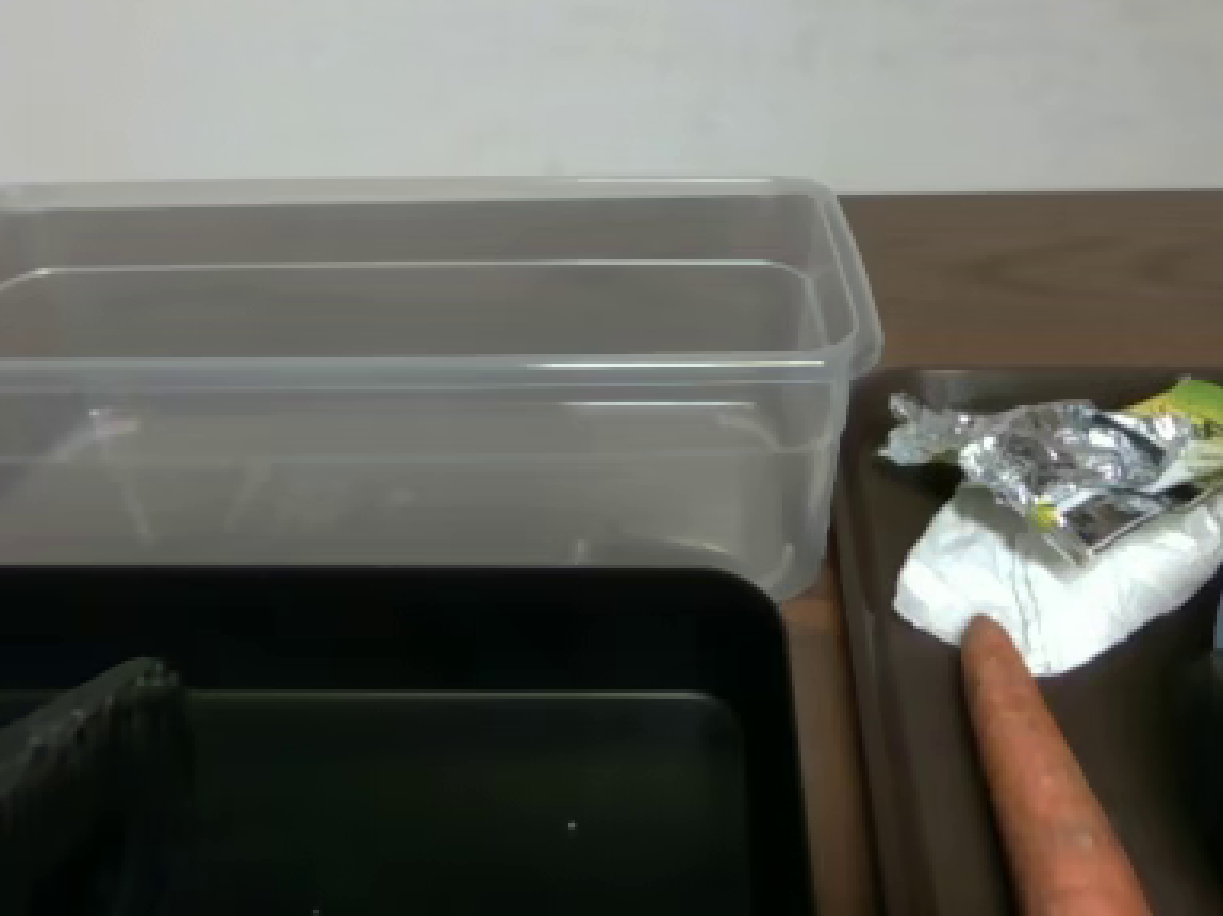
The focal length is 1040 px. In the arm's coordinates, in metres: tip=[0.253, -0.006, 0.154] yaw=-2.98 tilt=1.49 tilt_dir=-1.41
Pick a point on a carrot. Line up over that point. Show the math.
Carrot: pixel (1052, 789)
Where the gripper would land: below the picture
Gap right in the picture ≈ 0.091 m
Gap up in the picture ≈ 0.094 m
Picture right, in the arm's axes = (cos(yaw), sin(yaw)) = (cos(-2.98), sin(-2.98)) = (-0.987, -0.161)
Picture up, in the arm's axes = (-sin(yaw), cos(yaw)) = (0.161, -0.987)
Move = gap right × picture right + gap up × picture up = 0.091 × (-0.987, -0.161) + 0.094 × (0.161, -0.987) = (-0.075, -0.107) m
Goal = tip + move = (0.253, -0.006) + (-0.075, -0.107) = (0.178, -0.113) m
Length of the move = √((-0.075)² + (-0.107)²) = 0.131 m
Lined up before moving (within 0.02 m)? 0.131 ≥ 0.02, so no
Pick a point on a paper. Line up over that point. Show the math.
Paper: pixel (1061, 563)
Where the gripper would land: below the picture
Gap right in the picture ≈ 0.119 m
Gap up in the picture ≈ 0.174 m
Picture right, in the arm's axes = (cos(yaw), sin(yaw)) = (cos(-2.98), sin(-2.98)) = (-0.987, -0.161)
Picture up, in the arm's axes = (-sin(yaw), cos(yaw)) = (0.161, -0.987)
Move = gap right × picture right + gap up × picture up = 0.119 × (-0.987, -0.161) + 0.174 × (0.161, -0.987) = (-0.089, -0.191) m
Goal = tip + move = (0.253, -0.006) + (-0.089, -0.191) = (0.164, -0.197) m
Length of the move = √((-0.089)² + (-0.191)²) = 0.211 m
Lined up before moving (within 0.02 m)? 0.211 ≥ 0.02, so no
